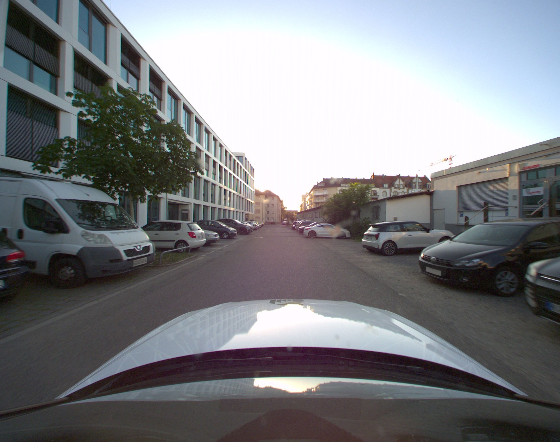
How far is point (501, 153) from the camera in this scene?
1128 cm

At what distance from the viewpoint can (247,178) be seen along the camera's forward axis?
5614 cm

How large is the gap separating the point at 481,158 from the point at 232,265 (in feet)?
50.1

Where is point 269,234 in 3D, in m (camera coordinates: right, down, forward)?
(-1.67, 1.62, 23.82)

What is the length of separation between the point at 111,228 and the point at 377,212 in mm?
16662

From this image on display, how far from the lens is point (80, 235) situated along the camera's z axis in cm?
472

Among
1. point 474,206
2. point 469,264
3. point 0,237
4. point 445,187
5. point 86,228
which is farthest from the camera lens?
point 445,187

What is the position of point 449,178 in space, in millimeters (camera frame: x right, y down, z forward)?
(11494, -2806, 14500)

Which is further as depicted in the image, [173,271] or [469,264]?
[173,271]

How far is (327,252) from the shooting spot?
32.0ft

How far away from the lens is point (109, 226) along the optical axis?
5438mm

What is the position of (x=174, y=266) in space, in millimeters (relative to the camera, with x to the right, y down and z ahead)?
(-3597, 1504, 6867)

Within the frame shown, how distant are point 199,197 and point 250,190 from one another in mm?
32826

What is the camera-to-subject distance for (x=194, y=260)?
793cm

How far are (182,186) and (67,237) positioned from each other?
487 centimetres

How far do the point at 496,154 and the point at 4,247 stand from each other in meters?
18.6

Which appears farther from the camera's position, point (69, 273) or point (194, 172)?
point (194, 172)

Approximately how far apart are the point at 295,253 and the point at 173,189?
609 centimetres

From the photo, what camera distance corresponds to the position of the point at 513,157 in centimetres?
1078

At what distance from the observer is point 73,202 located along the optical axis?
19.5ft

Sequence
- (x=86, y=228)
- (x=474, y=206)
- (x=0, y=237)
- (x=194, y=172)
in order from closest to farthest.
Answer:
(x=0, y=237) → (x=86, y=228) → (x=194, y=172) → (x=474, y=206)

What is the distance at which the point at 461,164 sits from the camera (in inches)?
535

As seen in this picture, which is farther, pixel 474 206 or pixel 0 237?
pixel 474 206
